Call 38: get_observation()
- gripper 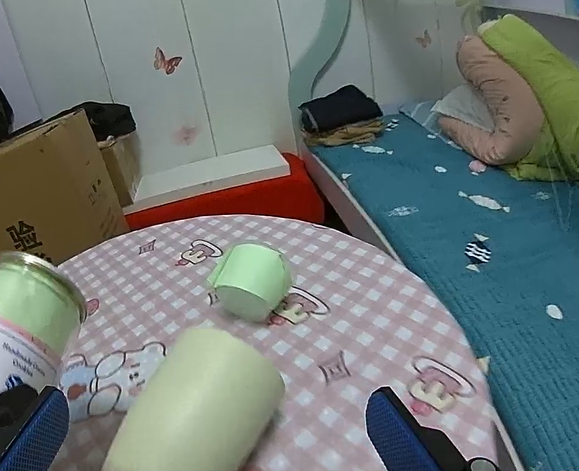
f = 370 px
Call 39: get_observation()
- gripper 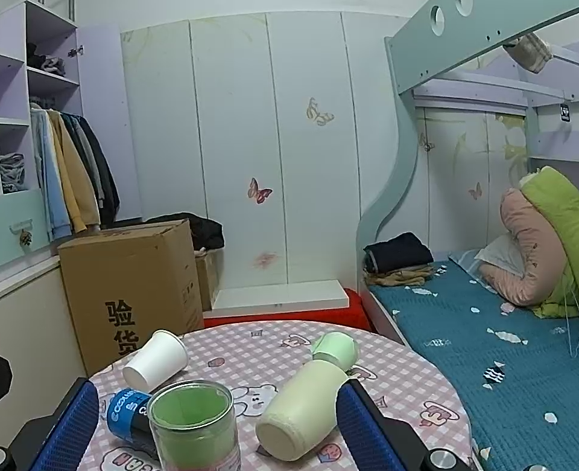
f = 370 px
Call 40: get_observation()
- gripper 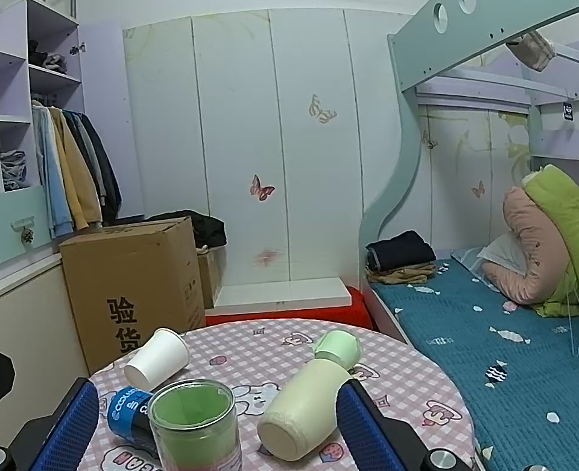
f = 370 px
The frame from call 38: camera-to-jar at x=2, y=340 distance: 4.9 inches
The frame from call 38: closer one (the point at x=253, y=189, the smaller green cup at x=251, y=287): the smaller green cup at x=251, y=287
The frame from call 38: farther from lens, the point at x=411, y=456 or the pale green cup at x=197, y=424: the pale green cup at x=197, y=424
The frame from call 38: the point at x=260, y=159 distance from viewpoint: 60.8 inches
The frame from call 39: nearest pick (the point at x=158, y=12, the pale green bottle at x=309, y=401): the pale green bottle at x=309, y=401
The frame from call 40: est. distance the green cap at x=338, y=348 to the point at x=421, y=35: 56.4 inches
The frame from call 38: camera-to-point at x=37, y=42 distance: 46.6 inches
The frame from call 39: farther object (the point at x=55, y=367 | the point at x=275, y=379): the point at x=55, y=367
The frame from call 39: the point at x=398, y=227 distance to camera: 76.0 inches
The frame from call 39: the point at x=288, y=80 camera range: 70.2 inches
